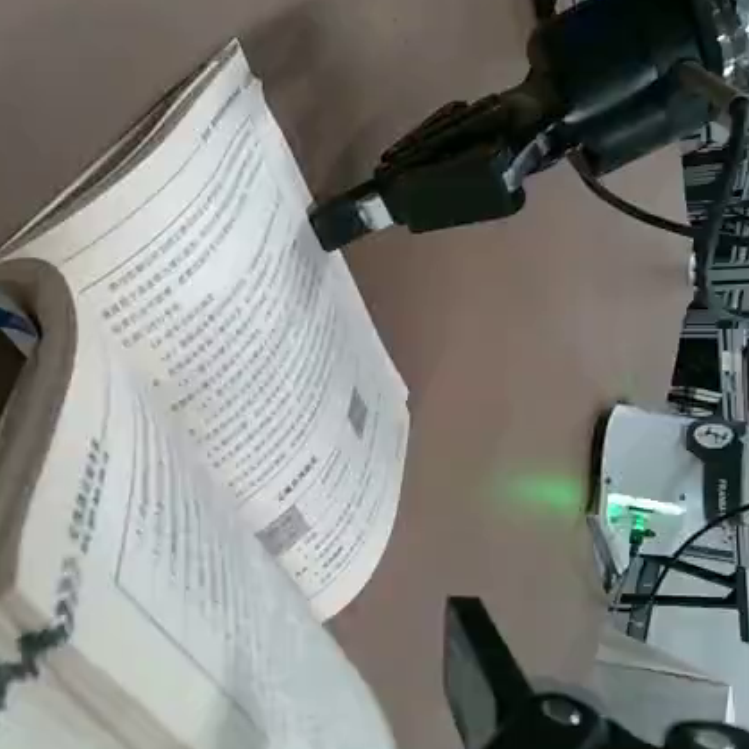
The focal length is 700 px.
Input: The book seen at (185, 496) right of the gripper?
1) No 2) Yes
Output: 1
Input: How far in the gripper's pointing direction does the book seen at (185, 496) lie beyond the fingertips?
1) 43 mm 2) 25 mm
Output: 2
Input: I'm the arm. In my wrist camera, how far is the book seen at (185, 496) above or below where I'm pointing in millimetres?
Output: Up 18 mm
